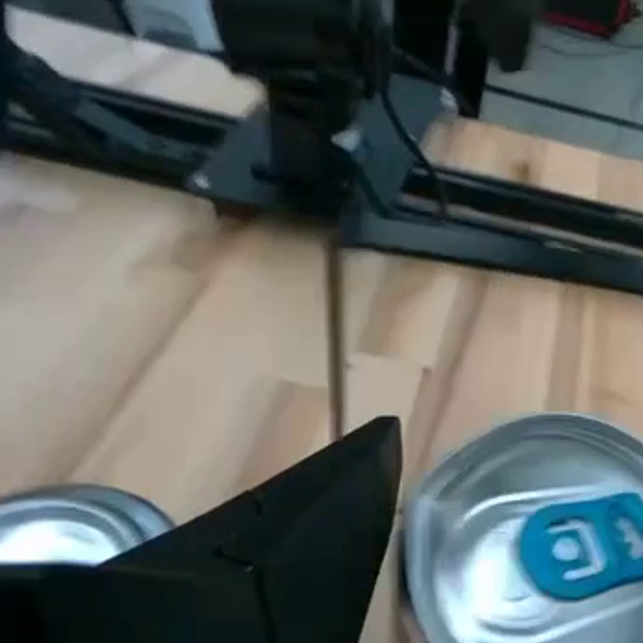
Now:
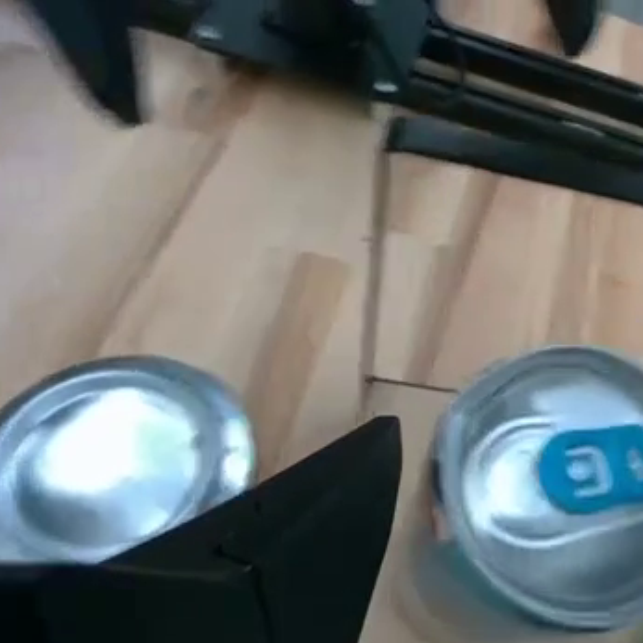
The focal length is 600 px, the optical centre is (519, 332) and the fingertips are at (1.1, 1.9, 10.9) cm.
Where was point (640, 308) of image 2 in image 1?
[637, 423]
